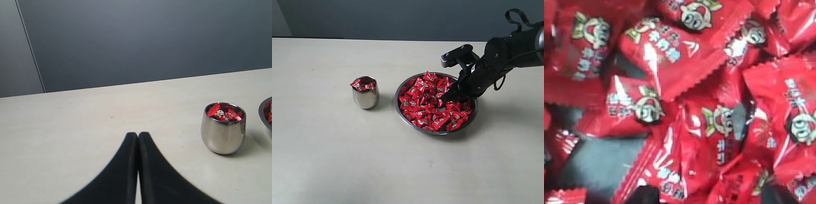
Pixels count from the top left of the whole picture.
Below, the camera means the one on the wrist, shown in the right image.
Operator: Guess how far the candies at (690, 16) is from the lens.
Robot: 15.0 cm
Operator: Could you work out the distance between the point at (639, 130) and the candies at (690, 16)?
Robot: 4.4 cm
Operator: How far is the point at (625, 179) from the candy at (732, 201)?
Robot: 4.0 cm
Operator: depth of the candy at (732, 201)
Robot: 14.5 cm
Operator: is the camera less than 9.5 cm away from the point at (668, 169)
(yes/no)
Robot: No
